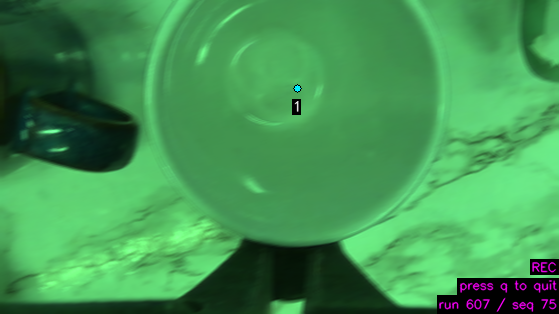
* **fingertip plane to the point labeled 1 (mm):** 32
